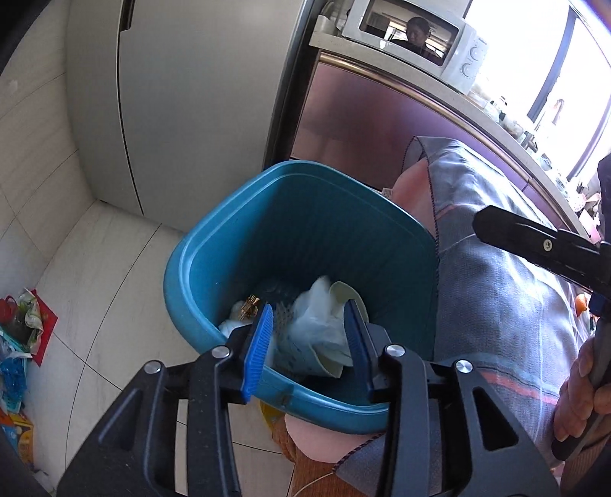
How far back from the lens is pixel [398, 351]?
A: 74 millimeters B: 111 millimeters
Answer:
A
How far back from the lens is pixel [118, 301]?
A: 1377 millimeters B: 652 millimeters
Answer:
B
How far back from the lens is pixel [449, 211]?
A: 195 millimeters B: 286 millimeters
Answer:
A
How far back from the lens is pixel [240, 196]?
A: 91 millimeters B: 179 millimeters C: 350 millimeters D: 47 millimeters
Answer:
B
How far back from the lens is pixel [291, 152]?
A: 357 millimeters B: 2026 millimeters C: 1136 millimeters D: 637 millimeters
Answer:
D
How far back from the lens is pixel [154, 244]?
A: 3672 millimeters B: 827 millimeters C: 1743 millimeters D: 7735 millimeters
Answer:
B
